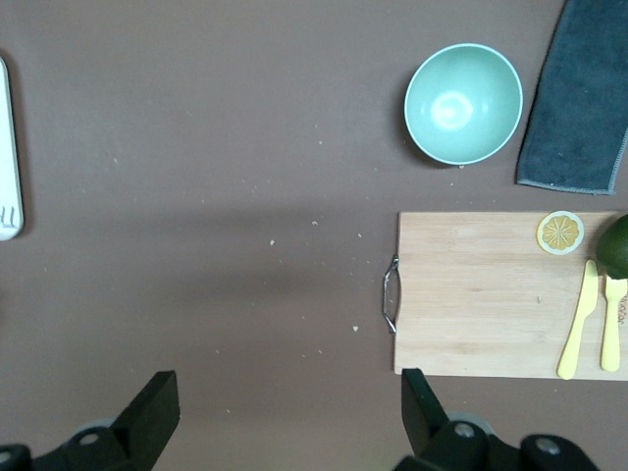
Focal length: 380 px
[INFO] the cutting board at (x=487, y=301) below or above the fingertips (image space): Above.
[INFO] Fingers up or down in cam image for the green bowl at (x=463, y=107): Up.
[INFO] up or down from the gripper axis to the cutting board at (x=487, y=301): Down.
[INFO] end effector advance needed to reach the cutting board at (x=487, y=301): 13.6 inches.
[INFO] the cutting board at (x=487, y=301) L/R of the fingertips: Right.
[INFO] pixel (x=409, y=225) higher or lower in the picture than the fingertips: Higher.
